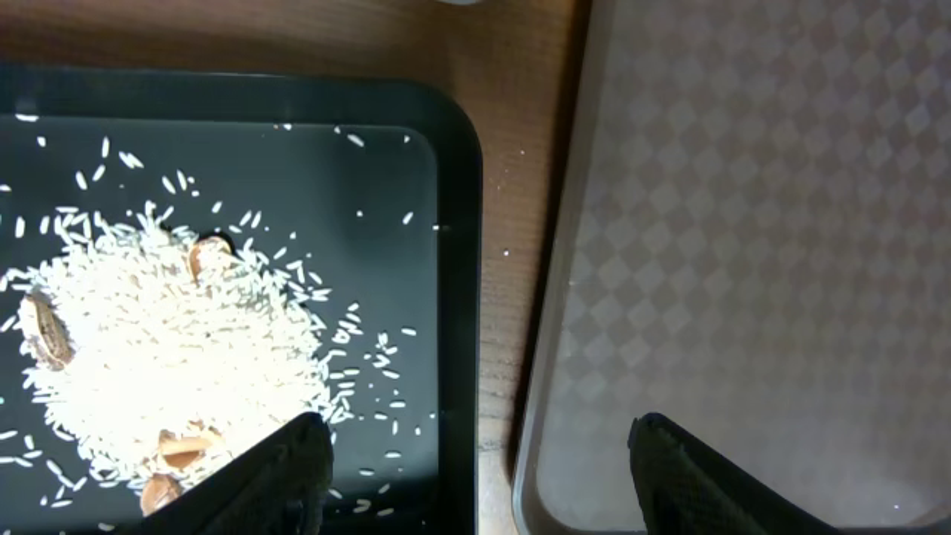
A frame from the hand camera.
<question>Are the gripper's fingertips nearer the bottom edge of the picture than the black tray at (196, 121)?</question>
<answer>yes</answer>
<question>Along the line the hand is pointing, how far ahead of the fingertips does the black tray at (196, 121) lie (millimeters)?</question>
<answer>104 mm</answer>
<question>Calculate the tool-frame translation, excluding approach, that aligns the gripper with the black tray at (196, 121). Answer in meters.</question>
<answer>0.099 m to the left / 0.044 m up</answer>
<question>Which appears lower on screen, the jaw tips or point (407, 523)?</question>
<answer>point (407, 523)</answer>
